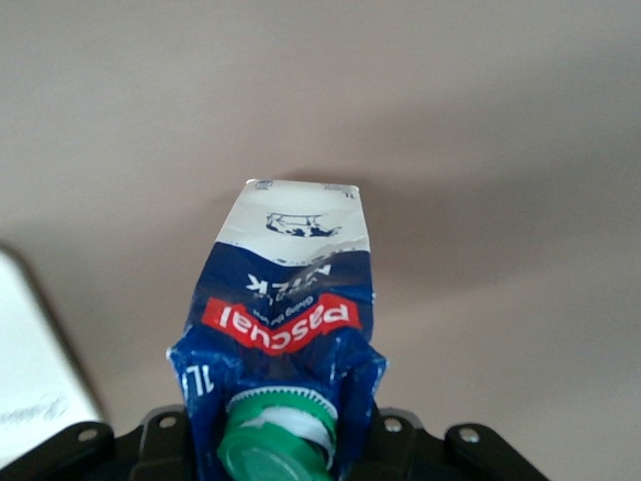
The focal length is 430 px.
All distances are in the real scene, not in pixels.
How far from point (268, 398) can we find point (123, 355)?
328mm

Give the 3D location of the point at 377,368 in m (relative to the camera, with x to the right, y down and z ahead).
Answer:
(0.015, 0.033, 0.111)

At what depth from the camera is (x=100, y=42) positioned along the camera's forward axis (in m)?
0.29

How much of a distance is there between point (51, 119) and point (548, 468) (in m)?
0.54

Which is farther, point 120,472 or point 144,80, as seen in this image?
point 144,80

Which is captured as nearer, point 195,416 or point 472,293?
point 195,416

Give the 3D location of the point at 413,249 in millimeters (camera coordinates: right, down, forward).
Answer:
(75, 7, 345)

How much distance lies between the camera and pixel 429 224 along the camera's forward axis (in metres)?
0.34

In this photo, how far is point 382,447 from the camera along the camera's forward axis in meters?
0.11

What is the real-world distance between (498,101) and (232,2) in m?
0.20

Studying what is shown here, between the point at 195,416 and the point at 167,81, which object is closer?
the point at 195,416

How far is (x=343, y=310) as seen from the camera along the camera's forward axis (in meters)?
0.12

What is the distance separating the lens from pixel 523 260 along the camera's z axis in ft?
1.14

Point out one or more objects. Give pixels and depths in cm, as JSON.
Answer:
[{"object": "tray", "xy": [8, 354], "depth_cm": 36.9}]

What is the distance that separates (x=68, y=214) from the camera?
1.099 feet

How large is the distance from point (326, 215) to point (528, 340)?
0.909 feet

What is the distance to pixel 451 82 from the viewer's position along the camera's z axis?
301mm

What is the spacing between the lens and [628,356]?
1.243ft
